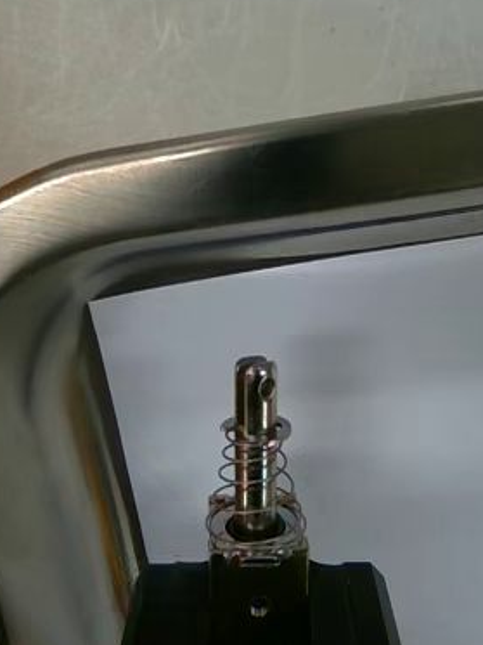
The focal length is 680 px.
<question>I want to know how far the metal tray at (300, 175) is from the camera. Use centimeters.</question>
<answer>About 8.3 cm from the camera.</answer>
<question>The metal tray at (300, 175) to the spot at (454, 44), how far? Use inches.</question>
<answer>Just about 1.8 in.</answer>
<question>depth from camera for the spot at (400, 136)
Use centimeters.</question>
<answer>About 8.1 cm from the camera.</answer>
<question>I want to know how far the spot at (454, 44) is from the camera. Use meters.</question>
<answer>Its depth is about 0.106 m.</answer>
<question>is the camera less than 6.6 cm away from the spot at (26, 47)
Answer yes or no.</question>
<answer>no</answer>
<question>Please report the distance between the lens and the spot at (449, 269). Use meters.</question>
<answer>That's 0.115 m.</answer>
